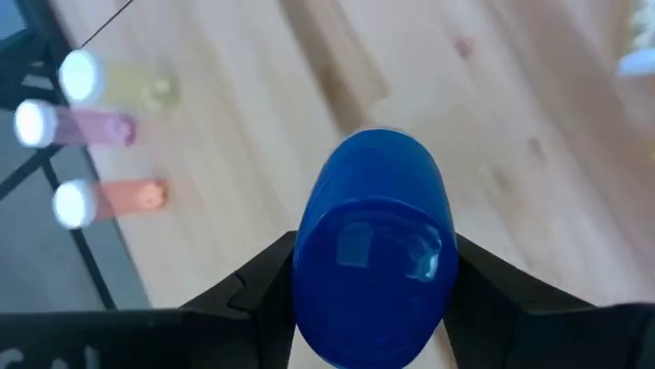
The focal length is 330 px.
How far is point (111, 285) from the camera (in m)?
1.588
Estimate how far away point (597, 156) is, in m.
0.191
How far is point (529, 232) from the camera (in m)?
0.207
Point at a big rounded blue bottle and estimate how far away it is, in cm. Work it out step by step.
Location: (370, 255)
Endpoints: (294, 249), (456, 249)
Size in the image = 456 - 294 = 162 px
Actual size: about 3.7 cm
Depth = focal length * actual size / size in the image = 330 * 3.7 / 162 = 7.5 cm
